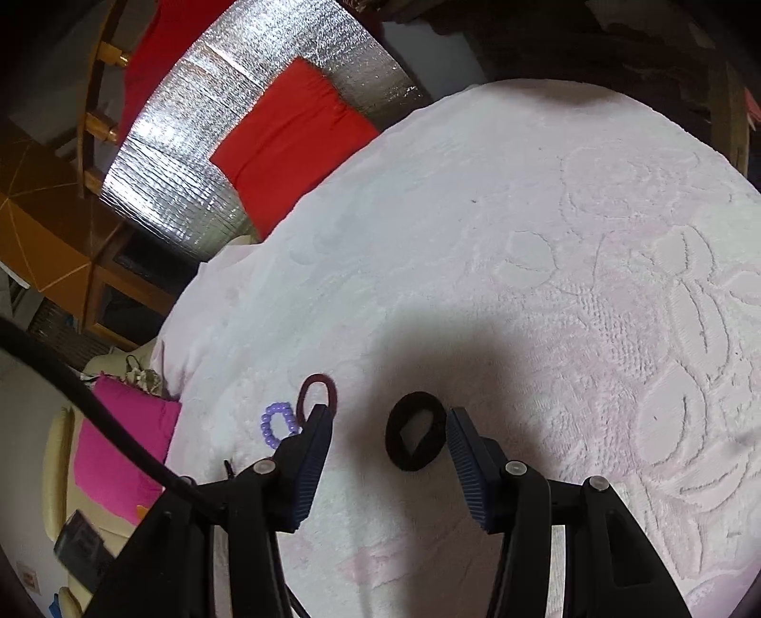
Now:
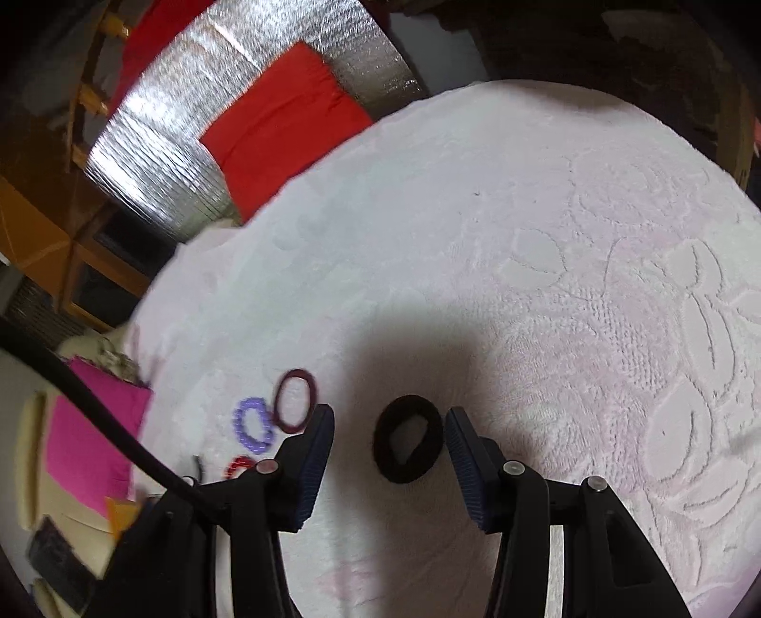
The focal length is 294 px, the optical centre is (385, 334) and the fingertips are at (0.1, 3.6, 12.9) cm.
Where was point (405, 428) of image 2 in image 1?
[414, 422]
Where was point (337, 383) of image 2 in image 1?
[356, 386]
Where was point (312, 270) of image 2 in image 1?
[328, 282]
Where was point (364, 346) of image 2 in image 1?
[377, 350]
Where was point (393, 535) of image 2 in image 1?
[407, 519]
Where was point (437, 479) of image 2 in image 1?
[443, 466]
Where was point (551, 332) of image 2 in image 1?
[544, 327]
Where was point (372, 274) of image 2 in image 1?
[380, 282]
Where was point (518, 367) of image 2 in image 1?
[514, 361]
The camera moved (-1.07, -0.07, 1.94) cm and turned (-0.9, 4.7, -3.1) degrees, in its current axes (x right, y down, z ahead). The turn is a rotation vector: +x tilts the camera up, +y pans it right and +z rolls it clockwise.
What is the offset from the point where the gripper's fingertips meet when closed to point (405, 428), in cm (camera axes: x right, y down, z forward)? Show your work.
Same point in image 1: (414, 422)
Lens distortion: small
Corrected for the turn = (414, 422) rotated by (0.9, -4.7, 3.1) degrees = (385, 417)
Shift in x = 385 - 405 = -20 px
Pixels from centre = 385 - 385 = 0 px
Depth = (focal length * move right - pixels from centre * move ahead) / shift = (294 * (-1.07) - 0 * 1.94) / (-20) = (-314.58 - 0) / (-20) = -314.58 / (-20) = 15.7 cm
Right of the camera ~ 1.2 cm
Down from the camera ~ 5.3 cm
Offset = (right, down, depth) - fingertips = (1.2, 5.3, 15.7) - (0.1, 3.6, 12.9) = (1.1, 1.7, 2.8) cm
Between the fingers? no
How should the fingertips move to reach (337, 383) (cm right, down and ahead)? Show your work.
Same point in image 1: (356, 386)
Lens distortion: small
Corrected for the turn = (356, 386) rotated by (0.9, -4.7, 3.1) degrees = (329, 380)
Shift in x = 329 - 337 = -8 px, too small to triangulate
Depth ~ 20.3 cm
Right of the camera = (x - centre x) * depth / focal length = (337 - 385) * 20.3 / 294 = -3.3 cm
Down from the camera = (y - centre y) * depth / focal length = (383 - 334) * 20.3 / 294 = 3.4 cm
Offset = (right, down, depth) - fingertips = (-3.3, 3.4, 20.3) - (0.1, 3.6, 12.9) = (-3.4, -0.2, 7.4) cm
Between the fingers? no
